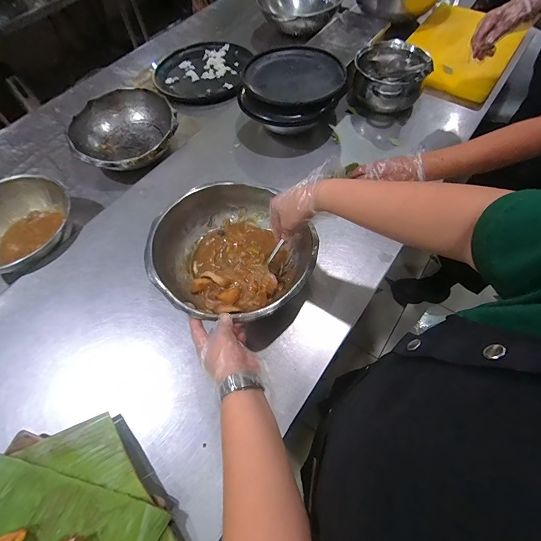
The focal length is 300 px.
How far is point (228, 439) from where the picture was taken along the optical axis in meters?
0.346

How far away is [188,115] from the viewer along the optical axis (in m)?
0.985

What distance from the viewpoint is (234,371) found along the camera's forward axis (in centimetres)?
38.7

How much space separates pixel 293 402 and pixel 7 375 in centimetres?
49.8

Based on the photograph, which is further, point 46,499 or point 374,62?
point 374,62

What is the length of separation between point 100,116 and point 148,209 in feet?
1.435

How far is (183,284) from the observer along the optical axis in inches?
22.20

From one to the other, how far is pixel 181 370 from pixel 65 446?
0.189 m

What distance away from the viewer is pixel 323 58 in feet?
2.618

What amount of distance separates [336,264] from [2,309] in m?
0.666

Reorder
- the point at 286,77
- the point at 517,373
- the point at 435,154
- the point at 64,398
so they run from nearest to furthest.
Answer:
the point at 517,373
the point at 64,398
the point at 435,154
the point at 286,77

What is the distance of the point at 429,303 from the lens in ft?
5.046

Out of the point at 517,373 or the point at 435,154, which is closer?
the point at 517,373

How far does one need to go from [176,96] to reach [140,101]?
162 millimetres

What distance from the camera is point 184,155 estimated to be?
0.831 meters

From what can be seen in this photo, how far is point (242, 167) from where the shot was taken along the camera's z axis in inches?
30.16

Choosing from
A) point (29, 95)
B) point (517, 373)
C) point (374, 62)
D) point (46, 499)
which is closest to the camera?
point (517, 373)

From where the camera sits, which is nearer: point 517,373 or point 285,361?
point 517,373

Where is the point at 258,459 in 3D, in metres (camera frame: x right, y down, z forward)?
(-0.013, 0.203, 0.324)

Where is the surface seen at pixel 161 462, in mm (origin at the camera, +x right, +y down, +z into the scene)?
(-166, 296, 472)

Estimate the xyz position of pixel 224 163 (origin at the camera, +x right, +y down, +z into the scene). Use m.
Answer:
(-0.116, -0.272, 0.789)

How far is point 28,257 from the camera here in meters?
0.689

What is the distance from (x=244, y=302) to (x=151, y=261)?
6.70 inches
